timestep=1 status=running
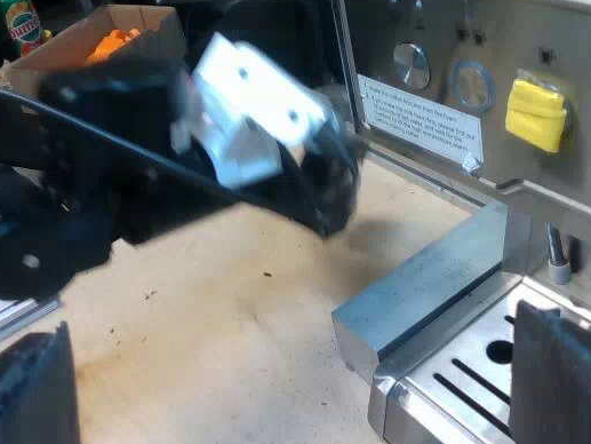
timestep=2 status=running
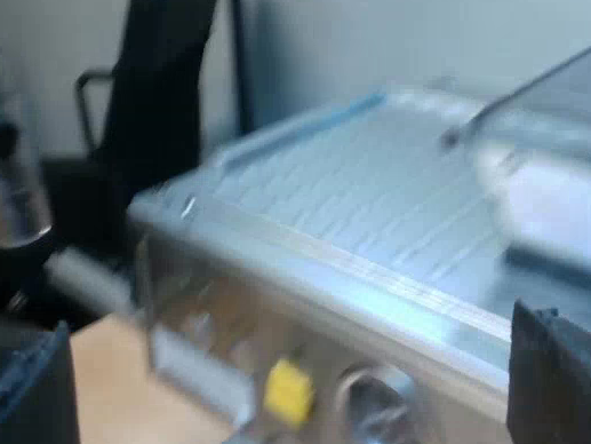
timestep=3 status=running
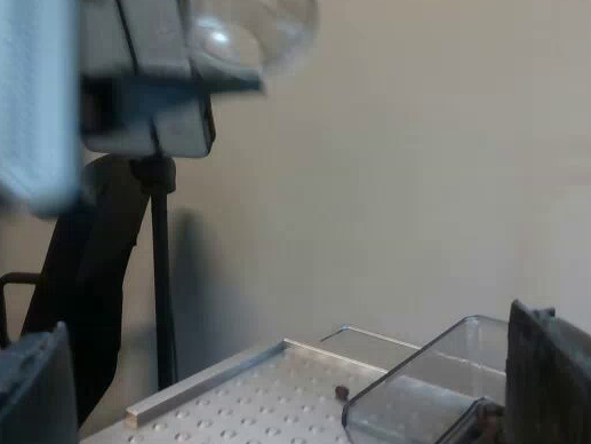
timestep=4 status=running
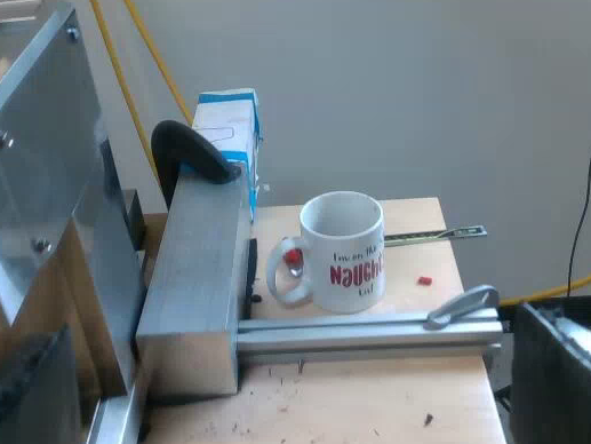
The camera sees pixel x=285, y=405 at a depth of 60.2 cm.
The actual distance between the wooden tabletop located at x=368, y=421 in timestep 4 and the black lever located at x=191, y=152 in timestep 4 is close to 36.4 cm.
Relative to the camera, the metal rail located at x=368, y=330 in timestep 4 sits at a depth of 62.8 cm.
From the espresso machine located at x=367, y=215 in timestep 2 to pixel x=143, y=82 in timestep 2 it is 88.7 cm.
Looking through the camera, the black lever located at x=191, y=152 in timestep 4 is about 78.5 cm away.
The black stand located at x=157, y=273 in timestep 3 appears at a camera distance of 114.2 cm.
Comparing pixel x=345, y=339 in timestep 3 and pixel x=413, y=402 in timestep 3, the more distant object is pixel x=345, y=339 in timestep 3.
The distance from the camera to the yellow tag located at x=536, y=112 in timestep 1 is 22.7 cm.
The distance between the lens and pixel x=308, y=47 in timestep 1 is 118.5 cm.
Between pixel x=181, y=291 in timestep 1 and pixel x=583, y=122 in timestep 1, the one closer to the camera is pixel x=583, y=122 in timestep 1.
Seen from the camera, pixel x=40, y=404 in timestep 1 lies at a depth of 8.7 cm.
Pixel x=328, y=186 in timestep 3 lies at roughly 140.1 cm from the camera.
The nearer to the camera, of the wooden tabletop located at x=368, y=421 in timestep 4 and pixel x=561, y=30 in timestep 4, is the wooden tabletop located at x=368, y=421 in timestep 4.
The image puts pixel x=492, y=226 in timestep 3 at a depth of 121.0 cm.
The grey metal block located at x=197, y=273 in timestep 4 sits 63.5 cm from the camera.
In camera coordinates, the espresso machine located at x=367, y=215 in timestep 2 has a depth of 32.4 cm.
